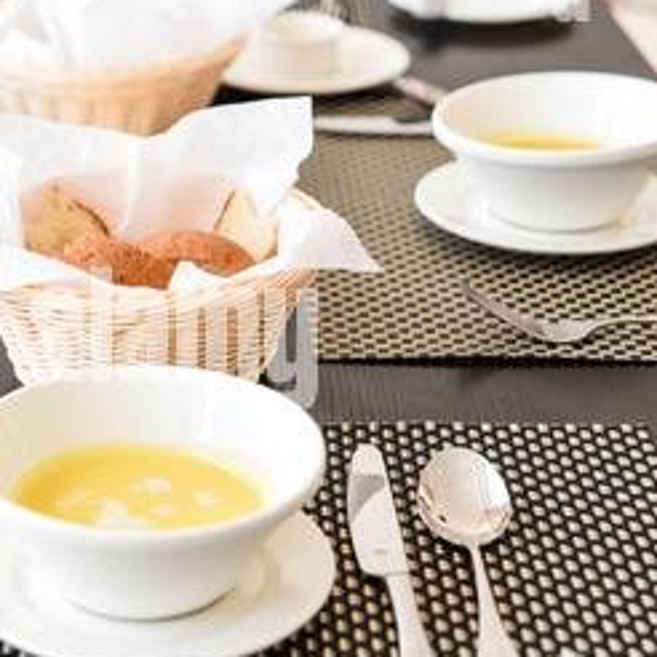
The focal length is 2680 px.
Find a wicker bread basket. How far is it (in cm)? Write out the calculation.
Position in the image: (148, 324)
Edge pixels: (1, 335), (292, 311)
Span in the image = sqrt((292 - 1)^2 + (335 - 311)^2) = 292 px
Actual span ≈ 15.0 cm
Depth = focal length * actual span / span in the image = 2680 * 15.0 / 292 = 137.7 cm
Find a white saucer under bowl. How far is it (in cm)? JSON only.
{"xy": [142, 639], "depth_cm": 119.0}
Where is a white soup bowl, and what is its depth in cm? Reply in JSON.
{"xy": [142, 420], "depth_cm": 128.9}
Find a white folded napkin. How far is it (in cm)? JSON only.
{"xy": [116, 190], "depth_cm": 151.7}
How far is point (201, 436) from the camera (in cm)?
128.1
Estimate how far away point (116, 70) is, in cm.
171.8
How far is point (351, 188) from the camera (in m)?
1.768
